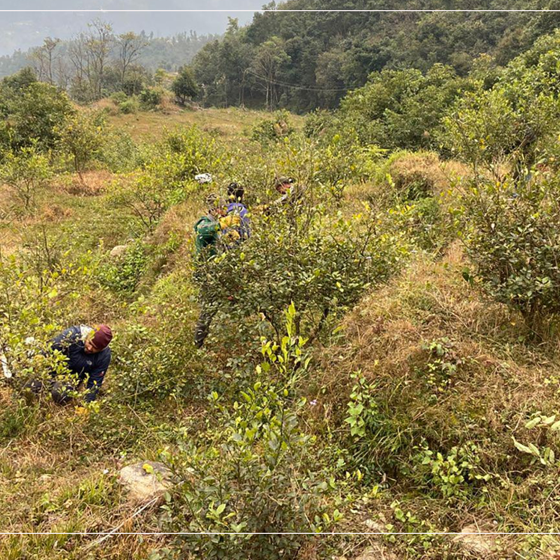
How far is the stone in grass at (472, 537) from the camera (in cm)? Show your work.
Endpoints: (460, 530), (493, 551)
Actual size: about 27.0 cm
Size in the image = sqrt((493 - 460)^2 + (551 - 530)^2) = 39 px
Focal length: about 460 px
Distance from the camera = focal length * actual size / size in the image = 460 * 27.0 / 39 = 318.5 cm
